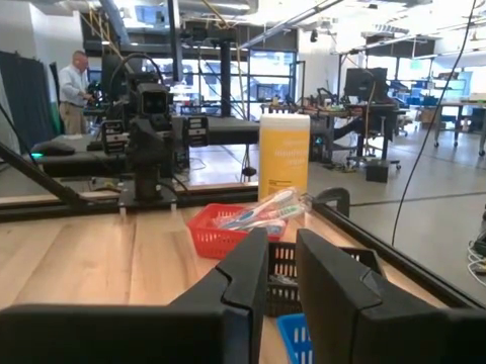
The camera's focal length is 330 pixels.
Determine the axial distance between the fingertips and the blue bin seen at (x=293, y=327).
Around 5.5 inches to go.
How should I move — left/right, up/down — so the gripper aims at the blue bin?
Go 0.9 inches to the right and 6.7 inches down.
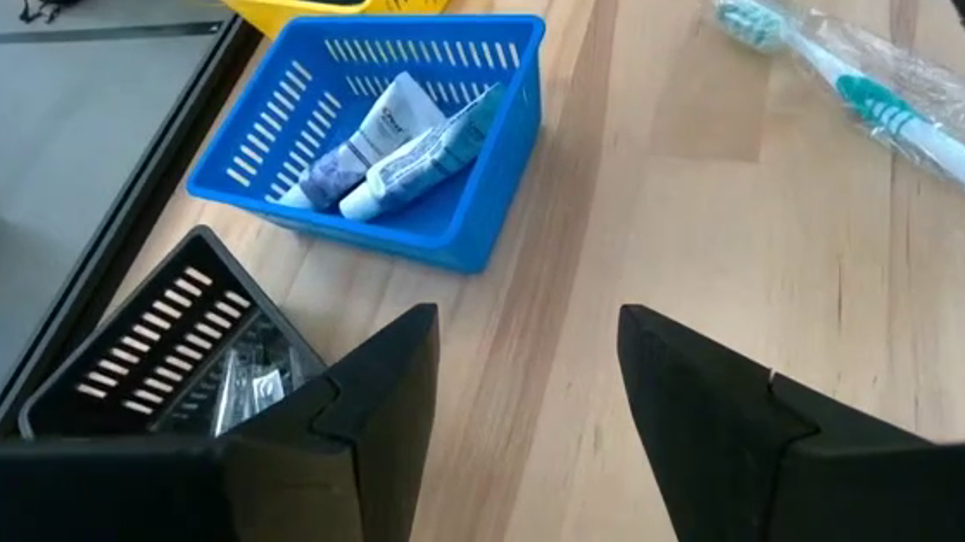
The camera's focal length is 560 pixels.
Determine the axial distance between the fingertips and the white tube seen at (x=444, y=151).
Around 6.5 inches to go.
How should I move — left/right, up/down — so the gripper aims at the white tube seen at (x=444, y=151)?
Go 1.1 inches to the left and 0.1 inches up.
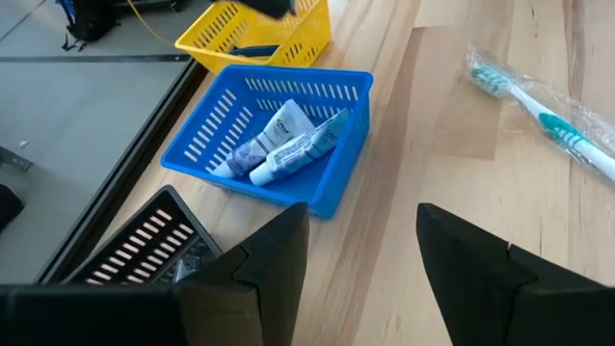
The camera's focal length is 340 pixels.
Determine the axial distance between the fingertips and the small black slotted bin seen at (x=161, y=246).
Around 5.5 inches to go.
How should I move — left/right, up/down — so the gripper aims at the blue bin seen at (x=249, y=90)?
Go 3.6 inches to the left and 0.4 inches up.
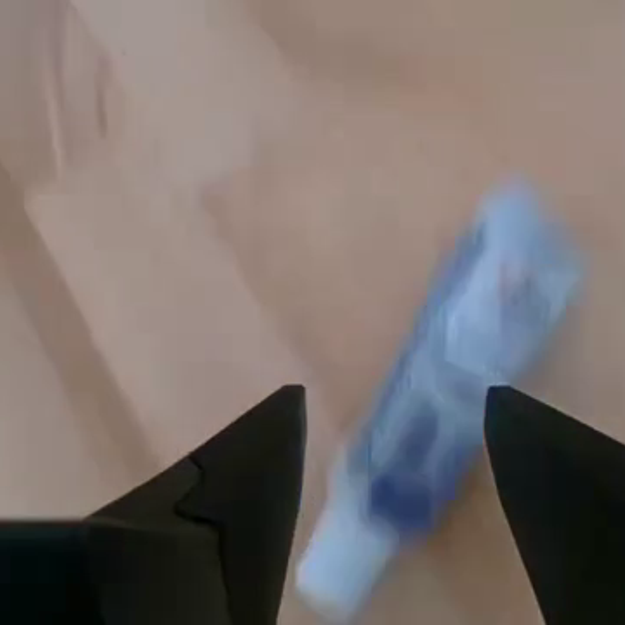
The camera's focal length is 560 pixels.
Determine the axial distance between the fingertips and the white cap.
Around 0.3 inches to go.
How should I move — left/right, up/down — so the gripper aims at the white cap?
Go 0.4 inches to the left and 1.6 inches down.
